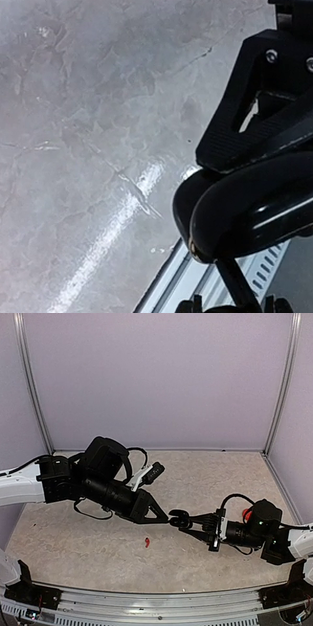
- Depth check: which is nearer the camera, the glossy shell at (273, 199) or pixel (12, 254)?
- The glossy shell at (273, 199) and pixel (12, 254) differ in depth, and the closer of them is the glossy shell at (273, 199).
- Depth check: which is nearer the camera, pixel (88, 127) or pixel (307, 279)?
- Pixel (88, 127) and pixel (307, 279) differ in depth, and the closer of them is pixel (88, 127).
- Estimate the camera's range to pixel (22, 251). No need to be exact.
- From the viewpoint of this photo, pixel (22, 251) is 284 millimetres away.
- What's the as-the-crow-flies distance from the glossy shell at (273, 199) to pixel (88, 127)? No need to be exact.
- The straight-line distance between the glossy shell at (273, 199) and pixel (88, 127) is 255 millimetres.
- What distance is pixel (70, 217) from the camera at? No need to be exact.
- The distance between the lens and pixel (70, 217) is 309 millimetres.
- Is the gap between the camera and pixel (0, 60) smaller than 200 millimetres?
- no
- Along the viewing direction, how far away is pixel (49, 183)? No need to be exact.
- Pixel (49, 183) lies at roughly 305 millimetres from the camera.
